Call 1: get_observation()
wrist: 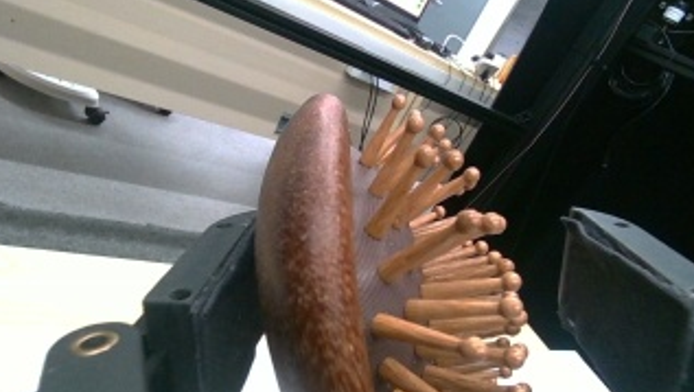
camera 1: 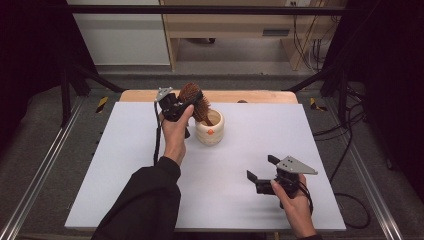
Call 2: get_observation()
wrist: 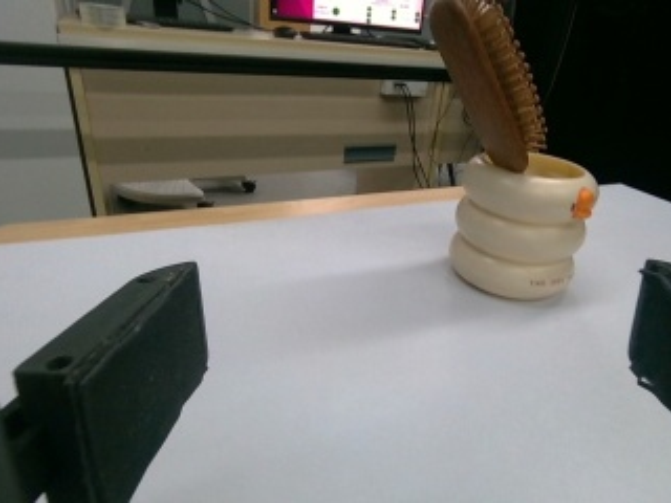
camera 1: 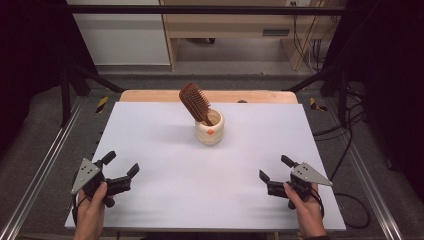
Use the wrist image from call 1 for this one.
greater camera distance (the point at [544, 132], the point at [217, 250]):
The point at [544, 132]
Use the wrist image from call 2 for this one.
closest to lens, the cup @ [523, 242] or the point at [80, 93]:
The cup @ [523, 242]
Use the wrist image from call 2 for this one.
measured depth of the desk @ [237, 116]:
1.43 meters
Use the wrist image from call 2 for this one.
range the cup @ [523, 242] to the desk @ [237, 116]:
1.26 meters
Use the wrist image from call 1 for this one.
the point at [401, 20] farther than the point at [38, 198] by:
0.35 meters
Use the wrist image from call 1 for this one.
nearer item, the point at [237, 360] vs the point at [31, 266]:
The point at [237, 360]
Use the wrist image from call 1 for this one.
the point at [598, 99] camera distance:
1.27 meters
